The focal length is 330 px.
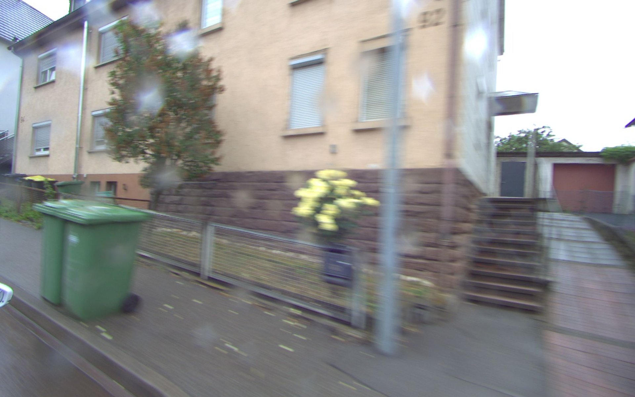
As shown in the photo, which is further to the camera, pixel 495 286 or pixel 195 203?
pixel 195 203

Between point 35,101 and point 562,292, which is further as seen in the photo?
point 35,101

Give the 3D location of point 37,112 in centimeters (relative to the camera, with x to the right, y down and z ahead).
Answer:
(-1170, -379, 1359)

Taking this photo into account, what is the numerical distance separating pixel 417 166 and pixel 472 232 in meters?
2.20

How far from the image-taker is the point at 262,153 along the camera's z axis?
7263 millimetres

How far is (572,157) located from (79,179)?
20.3m

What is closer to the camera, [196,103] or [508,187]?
[196,103]

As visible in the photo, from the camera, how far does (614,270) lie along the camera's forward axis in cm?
606

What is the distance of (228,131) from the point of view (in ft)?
25.9

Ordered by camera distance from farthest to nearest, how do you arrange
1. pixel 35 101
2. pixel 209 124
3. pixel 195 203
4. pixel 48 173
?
1. pixel 35 101
2. pixel 48 173
3. pixel 195 203
4. pixel 209 124

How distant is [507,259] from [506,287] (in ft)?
3.03

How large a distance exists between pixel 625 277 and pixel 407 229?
3960 millimetres

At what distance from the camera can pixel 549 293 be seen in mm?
4597

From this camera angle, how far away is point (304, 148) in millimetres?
6710

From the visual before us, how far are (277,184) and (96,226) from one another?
13.4 ft

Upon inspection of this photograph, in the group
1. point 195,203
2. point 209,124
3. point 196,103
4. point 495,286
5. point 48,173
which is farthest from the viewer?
point 48,173

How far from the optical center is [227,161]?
7.81 metres

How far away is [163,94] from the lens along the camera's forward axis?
565 centimetres

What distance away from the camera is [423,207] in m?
5.38

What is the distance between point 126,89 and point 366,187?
14.8ft

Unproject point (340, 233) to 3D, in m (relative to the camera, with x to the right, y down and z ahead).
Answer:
(0.27, 0.31, 4.03)

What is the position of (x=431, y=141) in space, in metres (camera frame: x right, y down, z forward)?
(1.87, -1.06, 5.43)

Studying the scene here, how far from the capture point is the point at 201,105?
18.6 feet
